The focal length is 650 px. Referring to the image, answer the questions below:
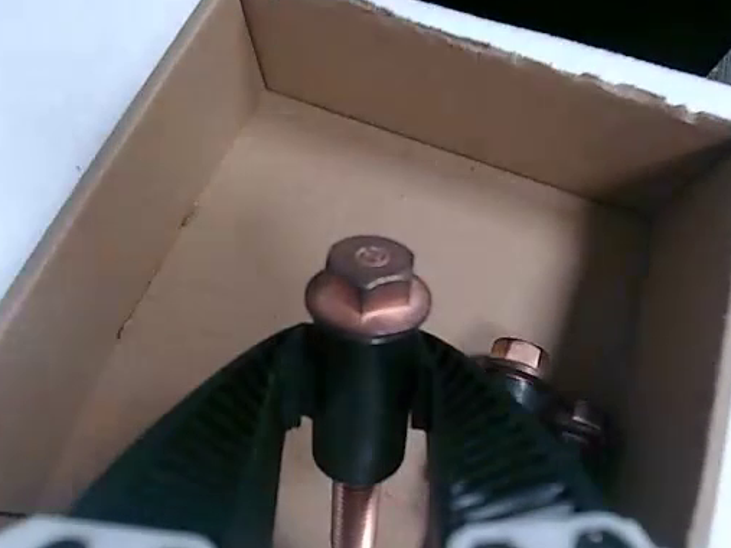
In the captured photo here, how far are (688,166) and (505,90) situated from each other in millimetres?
63

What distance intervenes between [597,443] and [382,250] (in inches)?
4.14

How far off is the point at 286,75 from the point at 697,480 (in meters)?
0.185

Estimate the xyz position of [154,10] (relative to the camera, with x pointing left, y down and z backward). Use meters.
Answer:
(0.089, -0.112, -0.276)

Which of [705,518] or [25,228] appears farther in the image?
[25,228]

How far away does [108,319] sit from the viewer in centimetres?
21.1

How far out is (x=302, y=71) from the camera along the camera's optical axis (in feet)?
0.771

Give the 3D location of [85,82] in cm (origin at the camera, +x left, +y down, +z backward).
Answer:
(11.2, -7.7, -26.2)

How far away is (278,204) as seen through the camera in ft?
0.773

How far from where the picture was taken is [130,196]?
0.671ft

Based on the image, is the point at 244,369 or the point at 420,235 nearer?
the point at 244,369

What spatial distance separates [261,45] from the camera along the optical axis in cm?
23.1

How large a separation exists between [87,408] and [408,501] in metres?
0.105

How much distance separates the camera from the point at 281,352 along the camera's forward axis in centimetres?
12.3

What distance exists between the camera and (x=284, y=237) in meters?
0.231

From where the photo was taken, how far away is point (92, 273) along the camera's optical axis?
0.199 meters

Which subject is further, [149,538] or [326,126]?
[326,126]

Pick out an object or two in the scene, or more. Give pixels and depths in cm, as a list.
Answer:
- box [387,65]: 21.3 cm
